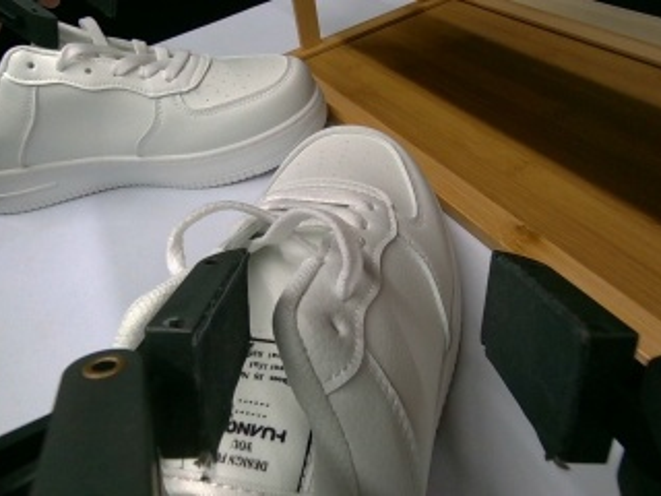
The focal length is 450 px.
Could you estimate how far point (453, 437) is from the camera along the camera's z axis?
0.182m

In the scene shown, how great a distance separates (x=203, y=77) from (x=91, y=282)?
14.8cm

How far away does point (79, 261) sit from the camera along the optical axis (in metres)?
0.288

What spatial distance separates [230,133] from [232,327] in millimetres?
229

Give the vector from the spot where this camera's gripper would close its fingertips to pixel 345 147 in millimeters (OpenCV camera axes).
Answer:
(0, -57, 106)

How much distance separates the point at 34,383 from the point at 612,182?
334 millimetres

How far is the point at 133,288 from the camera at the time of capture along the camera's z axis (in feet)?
0.869

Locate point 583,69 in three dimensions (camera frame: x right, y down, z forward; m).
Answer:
(0.188, -0.133, 0.335)

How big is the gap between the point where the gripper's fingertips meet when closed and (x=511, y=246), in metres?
0.146

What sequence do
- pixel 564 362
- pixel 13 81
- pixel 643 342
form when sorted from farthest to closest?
pixel 13 81 > pixel 643 342 > pixel 564 362

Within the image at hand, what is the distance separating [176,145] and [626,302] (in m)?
0.268

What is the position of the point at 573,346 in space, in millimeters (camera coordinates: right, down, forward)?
(39, 16, 72)

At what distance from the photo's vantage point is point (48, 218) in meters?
0.324

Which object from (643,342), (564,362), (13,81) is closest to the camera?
(564,362)

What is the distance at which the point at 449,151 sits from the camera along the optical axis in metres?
0.296

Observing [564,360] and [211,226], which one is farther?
[211,226]

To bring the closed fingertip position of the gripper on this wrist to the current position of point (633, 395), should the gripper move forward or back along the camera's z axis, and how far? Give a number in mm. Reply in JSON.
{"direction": "back", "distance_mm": 43}

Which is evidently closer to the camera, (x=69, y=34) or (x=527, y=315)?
(x=527, y=315)

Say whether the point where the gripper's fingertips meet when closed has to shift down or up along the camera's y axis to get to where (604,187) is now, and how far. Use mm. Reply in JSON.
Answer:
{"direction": "up", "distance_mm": 43}

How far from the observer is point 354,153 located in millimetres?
214

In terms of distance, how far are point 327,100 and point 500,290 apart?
29.1 centimetres

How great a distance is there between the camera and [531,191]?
10.28 inches

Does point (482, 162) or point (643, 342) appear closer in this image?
point (643, 342)

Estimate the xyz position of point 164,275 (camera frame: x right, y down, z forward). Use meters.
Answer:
(-0.100, 0.017, 0.267)

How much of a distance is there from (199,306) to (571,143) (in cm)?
28.1

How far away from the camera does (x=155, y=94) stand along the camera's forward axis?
0.917 feet

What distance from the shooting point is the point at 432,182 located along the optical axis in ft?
0.900
